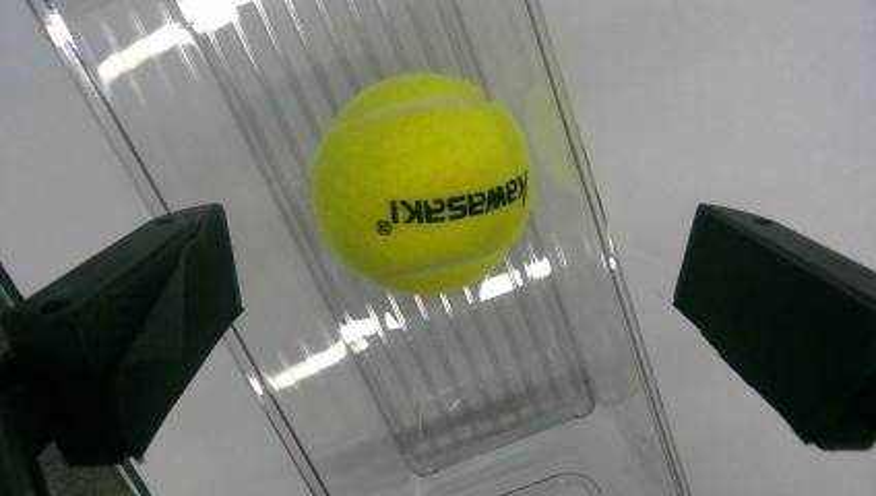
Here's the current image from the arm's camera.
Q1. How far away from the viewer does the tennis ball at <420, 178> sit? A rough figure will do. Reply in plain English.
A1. Its depth is about 11 cm.

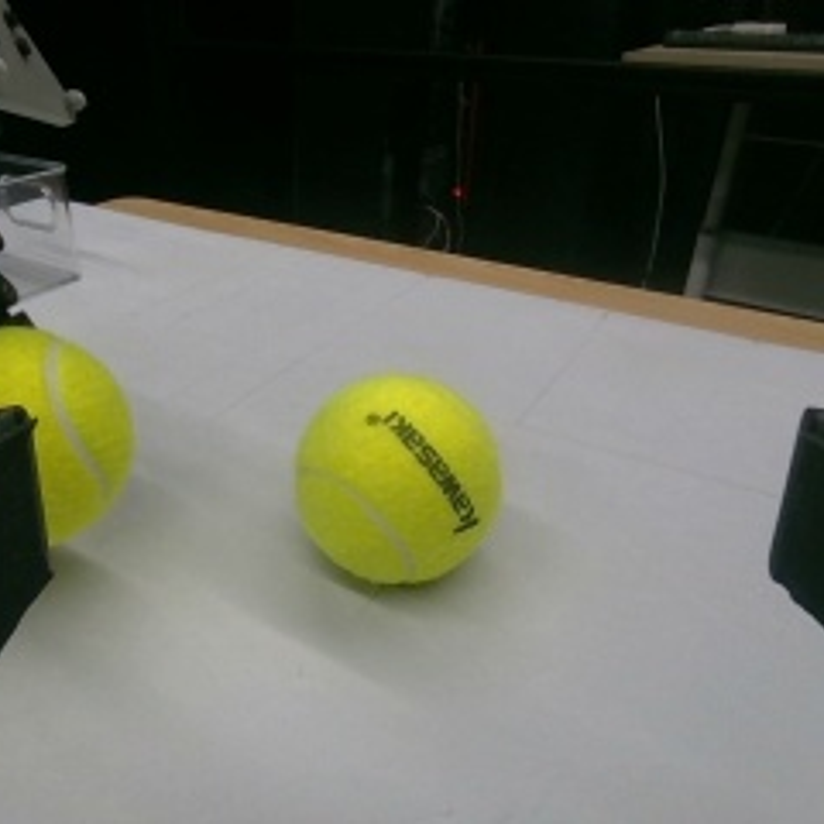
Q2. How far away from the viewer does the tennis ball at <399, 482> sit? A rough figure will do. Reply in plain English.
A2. Its depth is about 21 cm.

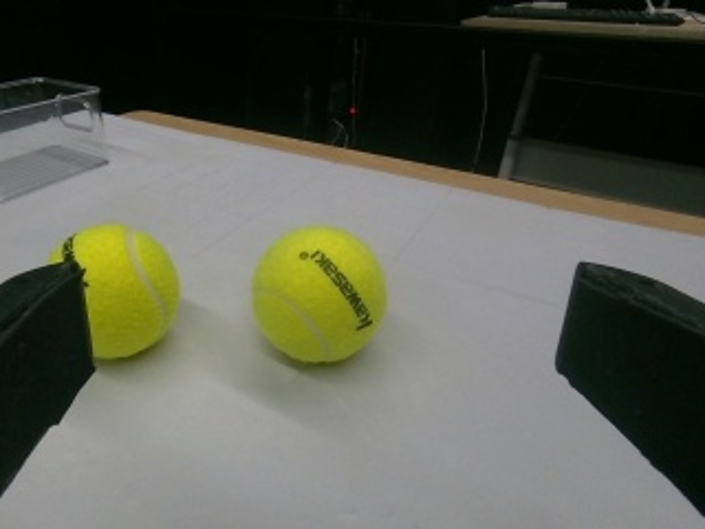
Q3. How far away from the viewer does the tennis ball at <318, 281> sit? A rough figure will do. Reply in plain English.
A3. Its depth is about 21 cm.

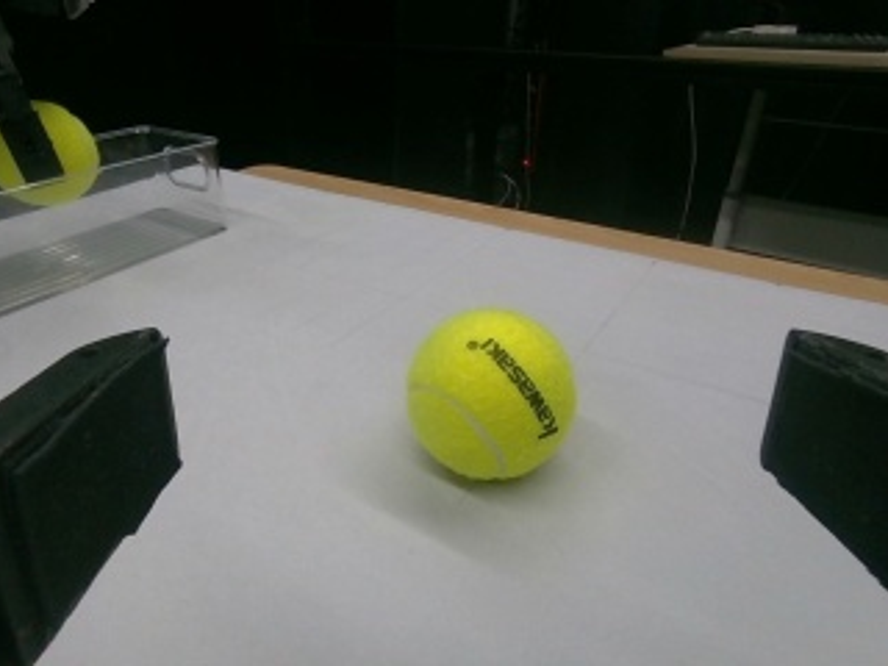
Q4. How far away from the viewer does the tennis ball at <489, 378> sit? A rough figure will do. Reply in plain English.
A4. Its depth is about 21 cm.

